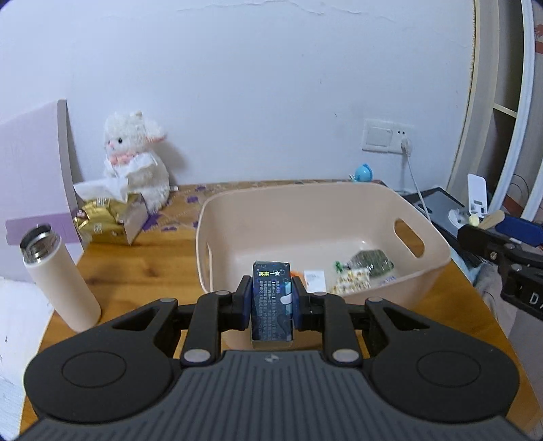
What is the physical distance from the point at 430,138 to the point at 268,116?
507 millimetres

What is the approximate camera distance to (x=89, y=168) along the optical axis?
21.88 inches

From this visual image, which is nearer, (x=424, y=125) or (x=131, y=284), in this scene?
(x=131, y=284)

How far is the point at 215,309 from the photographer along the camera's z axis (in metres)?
0.09

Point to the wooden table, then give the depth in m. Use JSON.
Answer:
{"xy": [143, 271], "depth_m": 0.379}

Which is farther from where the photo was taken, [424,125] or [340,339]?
[424,125]

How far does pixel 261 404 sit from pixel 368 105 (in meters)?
0.68

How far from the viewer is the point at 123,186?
41.9 cm

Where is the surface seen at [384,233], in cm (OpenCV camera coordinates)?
(19.2, 2.0, 40.1)

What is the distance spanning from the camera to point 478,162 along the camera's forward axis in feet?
2.18

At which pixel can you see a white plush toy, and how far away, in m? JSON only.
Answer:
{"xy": [136, 153], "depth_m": 0.464}

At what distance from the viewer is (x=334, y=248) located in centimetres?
43.0

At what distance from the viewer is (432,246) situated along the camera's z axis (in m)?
0.29

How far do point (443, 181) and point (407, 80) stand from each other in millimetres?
402

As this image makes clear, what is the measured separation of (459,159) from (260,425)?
94.4 cm

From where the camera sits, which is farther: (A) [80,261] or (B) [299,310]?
(A) [80,261]

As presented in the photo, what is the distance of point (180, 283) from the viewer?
1.198ft

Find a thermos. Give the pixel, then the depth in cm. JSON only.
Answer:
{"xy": [58, 275], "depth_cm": 21.5}

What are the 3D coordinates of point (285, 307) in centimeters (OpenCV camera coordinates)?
(0.7, 4.4, 12.4)

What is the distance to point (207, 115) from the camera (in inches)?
21.44

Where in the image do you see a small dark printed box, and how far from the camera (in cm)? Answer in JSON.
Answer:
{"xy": [272, 299], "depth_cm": 12.7}

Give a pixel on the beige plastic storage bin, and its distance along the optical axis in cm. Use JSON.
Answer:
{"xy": [339, 193], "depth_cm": 39.4}
